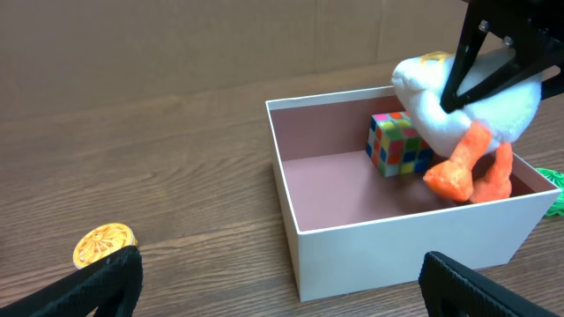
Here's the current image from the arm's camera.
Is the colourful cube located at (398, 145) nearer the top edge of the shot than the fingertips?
Yes.
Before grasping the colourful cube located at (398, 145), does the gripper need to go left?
no
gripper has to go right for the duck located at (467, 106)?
yes
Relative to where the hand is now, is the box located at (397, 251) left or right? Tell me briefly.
Confirmed: right.
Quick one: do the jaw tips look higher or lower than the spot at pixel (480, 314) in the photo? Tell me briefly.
In the photo, the jaw tips appear higher than the spot at pixel (480, 314).
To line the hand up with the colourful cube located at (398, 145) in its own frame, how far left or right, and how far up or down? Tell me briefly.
The gripper should go 13.1 cm right and 5.5 cm down.
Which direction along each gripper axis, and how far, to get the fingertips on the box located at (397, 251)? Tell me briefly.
Shift 8.3 cm right, 7.7 cm down and 8.4 cm forward.
